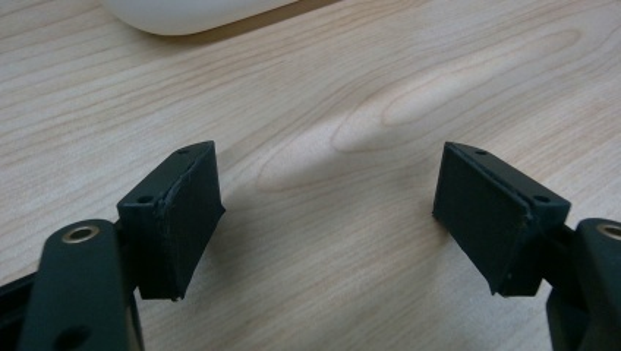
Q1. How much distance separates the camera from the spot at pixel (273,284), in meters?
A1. Looking through the camera, the spot at pixel (273,284) is about 0.092 m away.

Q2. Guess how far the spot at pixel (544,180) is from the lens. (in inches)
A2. The spot at pixel (544,180) is at a depth of 4.3 in.

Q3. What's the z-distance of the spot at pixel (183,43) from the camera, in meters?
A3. Along the camera's viewing axis, the spot at pixel (183,43) is 0.132 m out.

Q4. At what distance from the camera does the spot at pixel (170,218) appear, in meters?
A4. The estimated depth of the spot at pixel (170,218) from the camera is 0.067 m.

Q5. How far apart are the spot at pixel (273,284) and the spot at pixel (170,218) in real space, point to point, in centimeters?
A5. Going straight from the spot at pixel (273,284) to the spot at pixel (170,218) covers 3.9 cm.

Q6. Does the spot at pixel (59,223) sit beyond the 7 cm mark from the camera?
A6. yes

